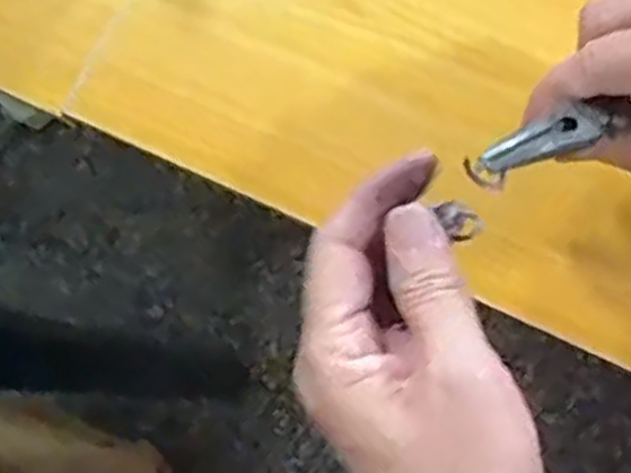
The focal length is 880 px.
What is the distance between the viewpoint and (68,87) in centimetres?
39.0

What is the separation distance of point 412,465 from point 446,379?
2.5 centimetres

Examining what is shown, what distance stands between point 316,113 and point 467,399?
161 mm

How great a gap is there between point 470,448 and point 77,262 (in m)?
0.725

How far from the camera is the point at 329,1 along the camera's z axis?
37.8 cm

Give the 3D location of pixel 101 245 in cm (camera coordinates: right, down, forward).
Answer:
(-20.3, 0.5, 92.2)

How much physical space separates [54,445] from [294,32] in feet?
1.736

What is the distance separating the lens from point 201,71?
1.256 ft

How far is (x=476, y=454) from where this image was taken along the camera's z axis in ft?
0.816

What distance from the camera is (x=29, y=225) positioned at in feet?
3.060

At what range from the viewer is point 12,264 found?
3.045 feet

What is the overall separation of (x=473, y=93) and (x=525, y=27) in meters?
0.037

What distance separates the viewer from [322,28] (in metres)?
0.377

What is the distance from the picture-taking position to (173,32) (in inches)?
15.31

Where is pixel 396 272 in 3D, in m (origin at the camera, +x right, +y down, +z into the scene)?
(0.027, 0.011, 0.278)

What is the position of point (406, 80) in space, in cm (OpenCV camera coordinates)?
(3.9, -6.6, 36.6)

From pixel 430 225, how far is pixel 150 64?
16.7 centimetres

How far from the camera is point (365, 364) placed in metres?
0.266
